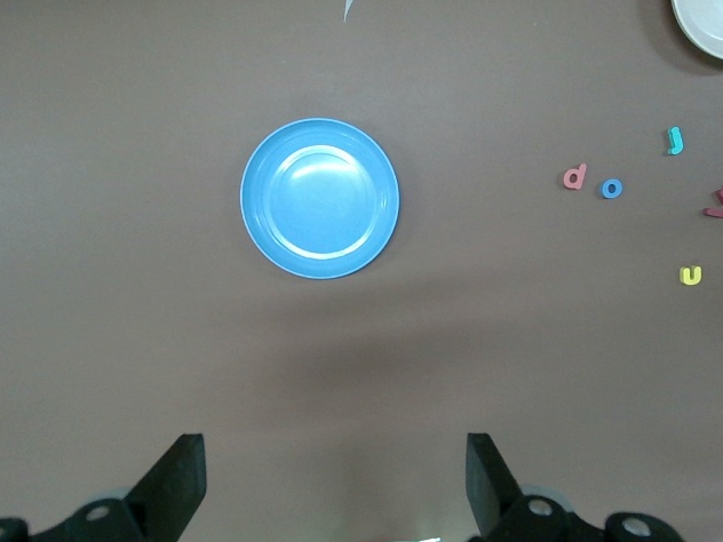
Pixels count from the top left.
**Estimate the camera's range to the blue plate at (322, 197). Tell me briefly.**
The blue plate at (322, 197) is at a depth of 57 cm.

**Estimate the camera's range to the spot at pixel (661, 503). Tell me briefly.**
The spot at pixel (661, 503) is at a depth of 64 cm.

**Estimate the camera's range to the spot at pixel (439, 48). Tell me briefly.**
The spot at pixel (439, 48) is at a depth of 54 cm.

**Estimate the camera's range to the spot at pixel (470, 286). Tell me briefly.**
The spot at pixel (470, 286) is at a depth of 59 cm.

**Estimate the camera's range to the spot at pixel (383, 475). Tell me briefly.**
The spot at pixel (383, 475) is at a depth of 64 cm.

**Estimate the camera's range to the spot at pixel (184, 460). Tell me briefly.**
The spot at pixel (184, 460) is at a depth of 13 cm.

